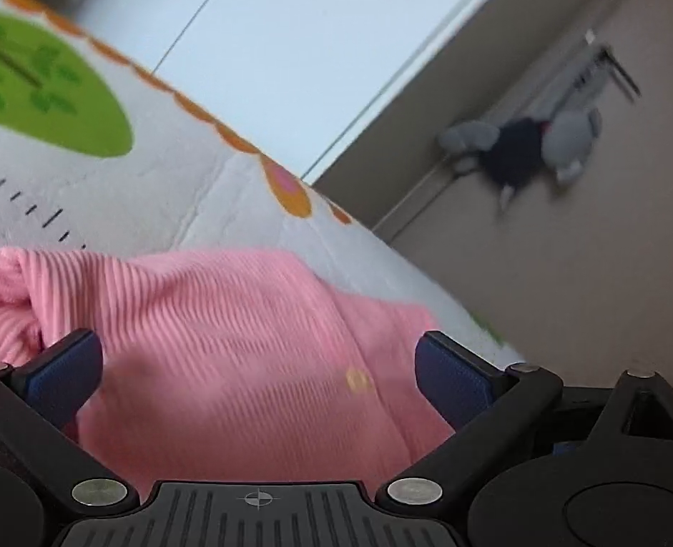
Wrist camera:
Operator: How far is the surface at x=424, y=228 beyond the surface at x=402, y=170 as seen from the camera? Round it. Don't use digits.
Robot: Seven inches
Operator: At what distance from the camera does the surface at x=629, y=250 appear? Round it. Don't use digits.
Robot: Forty-three inches
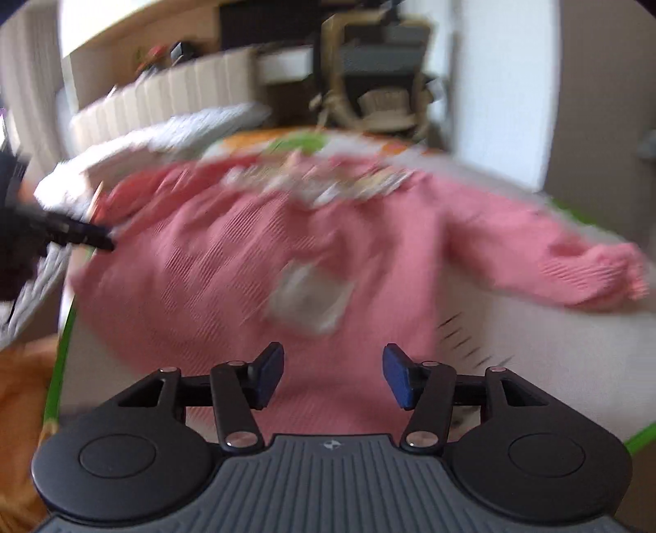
Operator: At what distance from the camera does the surface at x=444, y=308 appear? Round it. Don't use digits.
Robot: Eight inches
